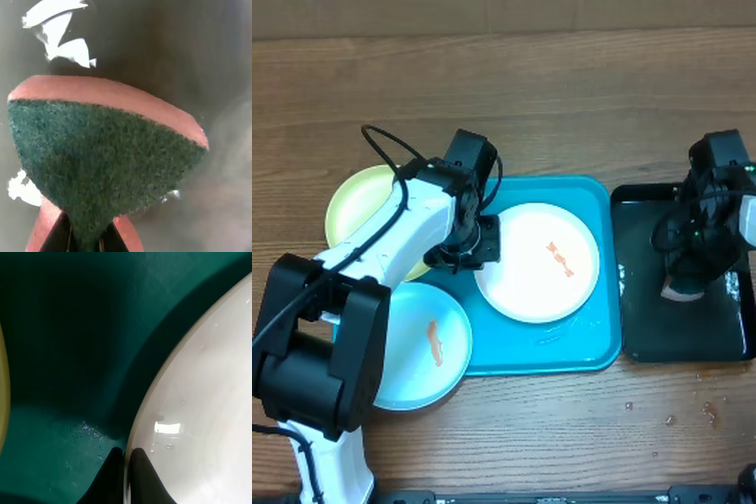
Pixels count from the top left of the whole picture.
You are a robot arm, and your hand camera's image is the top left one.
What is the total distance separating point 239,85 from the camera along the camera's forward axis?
112 millimetres

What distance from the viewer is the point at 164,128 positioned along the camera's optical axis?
0.079 metres

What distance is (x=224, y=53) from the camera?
10.7 centimetres

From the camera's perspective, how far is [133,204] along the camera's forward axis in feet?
0.269

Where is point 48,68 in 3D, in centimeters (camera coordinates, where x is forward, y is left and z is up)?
(10.5, 3.0, 2.3)

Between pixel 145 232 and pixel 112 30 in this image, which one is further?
pixel 145 232

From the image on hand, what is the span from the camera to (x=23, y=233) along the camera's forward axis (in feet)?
0.457

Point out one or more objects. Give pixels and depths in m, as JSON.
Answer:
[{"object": "sponge", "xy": [103, 165], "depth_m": 0.077}]

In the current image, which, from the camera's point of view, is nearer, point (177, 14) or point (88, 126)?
point (88, 126)

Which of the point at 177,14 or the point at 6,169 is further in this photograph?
the point at 6,169

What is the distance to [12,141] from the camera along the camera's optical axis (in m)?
0.118

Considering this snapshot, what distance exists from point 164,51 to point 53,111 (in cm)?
5.2

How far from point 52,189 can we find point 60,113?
0.022 meters

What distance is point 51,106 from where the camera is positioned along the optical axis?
0.241 ft

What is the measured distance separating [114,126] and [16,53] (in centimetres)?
5.5

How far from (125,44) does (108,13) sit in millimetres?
13

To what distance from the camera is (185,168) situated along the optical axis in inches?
3.29

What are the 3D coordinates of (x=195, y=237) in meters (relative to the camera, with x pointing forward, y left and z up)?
(0.143, -0.033, -0.055)
